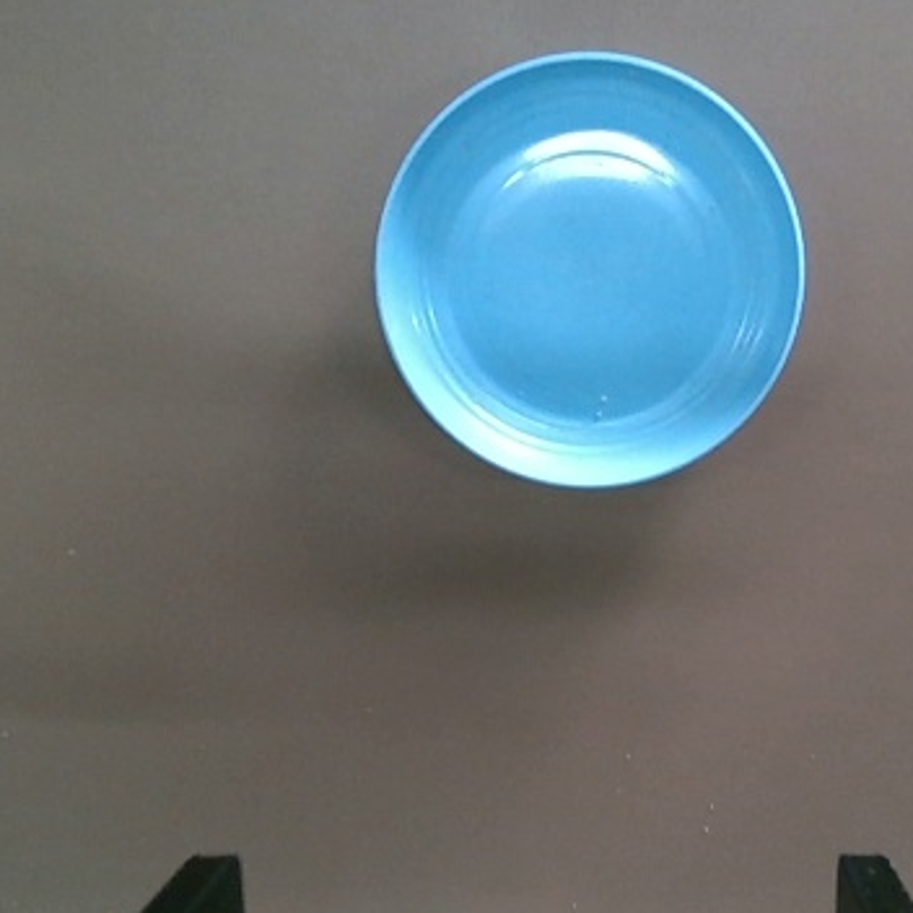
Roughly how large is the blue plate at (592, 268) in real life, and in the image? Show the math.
True span ≈ 20.0 cm
Edges: (590, 53), (590, 488)
Span in the image = 488 - 53 = 435 px
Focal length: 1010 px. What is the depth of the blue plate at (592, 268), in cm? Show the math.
Depth = focal length · true span / span in the image = 1010 · 20.0 / 435 = 46.4 cm
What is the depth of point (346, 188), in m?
0.471
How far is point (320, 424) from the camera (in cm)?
50.4
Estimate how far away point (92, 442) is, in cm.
49.9
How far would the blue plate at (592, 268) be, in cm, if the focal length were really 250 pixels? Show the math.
Depth = focal length · true span / span in the image = 250 · 20.0 / 435 = 11.5 cm
